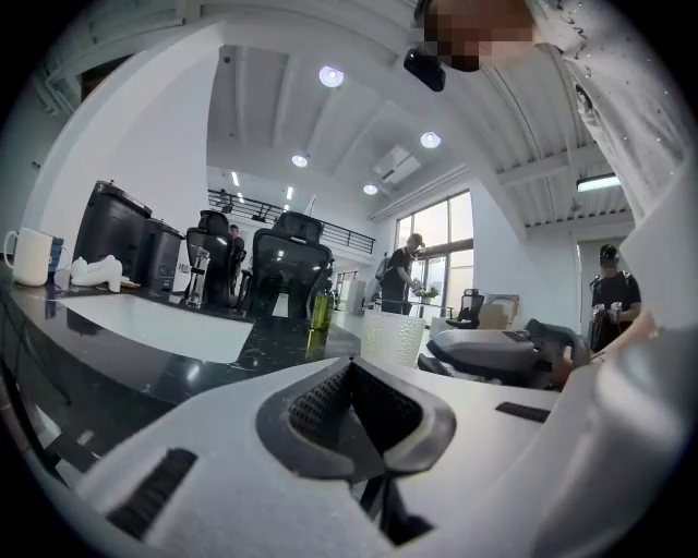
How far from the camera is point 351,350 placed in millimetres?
365

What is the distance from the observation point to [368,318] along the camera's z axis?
0.715 feet
